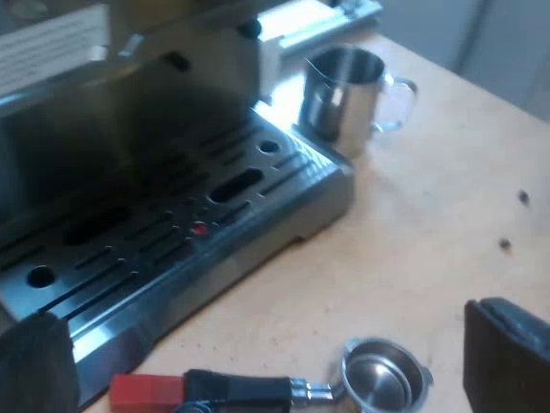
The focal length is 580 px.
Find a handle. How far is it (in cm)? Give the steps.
Pixel: (233, 394)
Edge pixels: (184, 390), (291, 399)
Size in pixels = sqrt((291 - 184)^2 + (399 - 390)^2) = 107 px
Physical size: about 7.1 cm
Distance = focal length * physical size / size in pixels = 580 * 7.1 / 107 = 38.5 cm
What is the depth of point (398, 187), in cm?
57.8
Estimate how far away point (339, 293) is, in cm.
47.8
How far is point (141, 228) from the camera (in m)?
0.434
